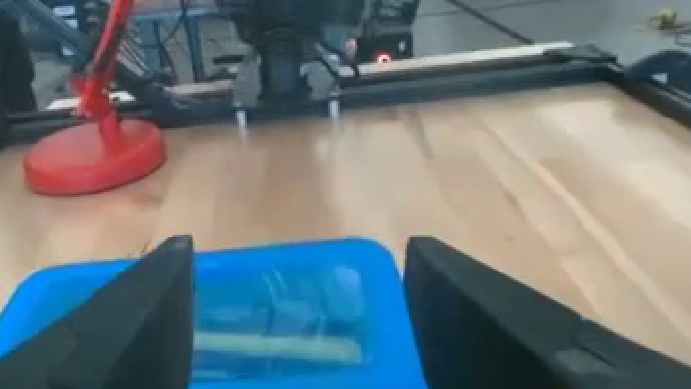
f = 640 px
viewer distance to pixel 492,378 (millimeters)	84
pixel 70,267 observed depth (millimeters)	360
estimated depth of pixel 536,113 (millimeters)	695
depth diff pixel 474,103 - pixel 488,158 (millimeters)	141
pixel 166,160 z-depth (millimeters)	647
